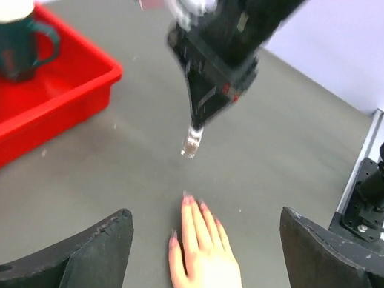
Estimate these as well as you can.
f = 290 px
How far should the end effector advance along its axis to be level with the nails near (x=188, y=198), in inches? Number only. 6.4
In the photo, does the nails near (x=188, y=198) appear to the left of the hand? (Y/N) Y.
